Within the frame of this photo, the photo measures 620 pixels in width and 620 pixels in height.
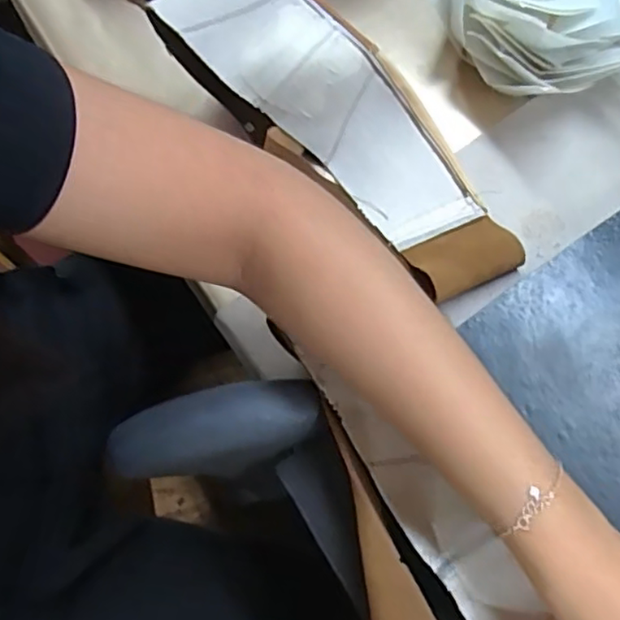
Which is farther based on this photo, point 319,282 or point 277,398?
point 277,398

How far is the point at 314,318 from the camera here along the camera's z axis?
0.29 metres

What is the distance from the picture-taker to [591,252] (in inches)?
14.76

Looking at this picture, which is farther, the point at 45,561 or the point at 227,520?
the point at 227,520

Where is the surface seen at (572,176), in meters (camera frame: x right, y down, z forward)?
(0.185, -0.094, 0.413)

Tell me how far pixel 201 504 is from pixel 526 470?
1.333 feet

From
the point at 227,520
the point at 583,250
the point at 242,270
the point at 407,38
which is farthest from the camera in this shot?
the point at 227,520

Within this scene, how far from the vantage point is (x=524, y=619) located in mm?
308

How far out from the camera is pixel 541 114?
0.43 m

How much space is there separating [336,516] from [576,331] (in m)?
0.18

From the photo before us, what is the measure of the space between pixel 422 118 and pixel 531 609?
302 mm

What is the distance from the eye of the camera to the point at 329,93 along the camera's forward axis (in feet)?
1.33

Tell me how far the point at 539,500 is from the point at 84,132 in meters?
0.23

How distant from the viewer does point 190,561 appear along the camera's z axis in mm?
528

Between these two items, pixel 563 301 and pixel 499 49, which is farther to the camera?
pixel 499 49

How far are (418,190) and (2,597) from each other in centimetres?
40.3

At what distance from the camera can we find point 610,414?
34.8 cm

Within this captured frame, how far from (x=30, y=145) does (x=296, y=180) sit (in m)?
0.11

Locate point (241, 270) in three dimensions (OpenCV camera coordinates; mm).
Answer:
(-31, -20, 298)

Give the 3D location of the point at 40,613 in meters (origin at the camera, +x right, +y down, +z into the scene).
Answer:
(-0.188, 0.212, 0.482)

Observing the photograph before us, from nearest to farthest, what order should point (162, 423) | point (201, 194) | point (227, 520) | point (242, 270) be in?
point (201, 194) < point (242, 270) < point (162, 423) < point (227, 520)

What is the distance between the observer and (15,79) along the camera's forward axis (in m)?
0.22

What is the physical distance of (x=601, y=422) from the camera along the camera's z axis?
0.35 meters
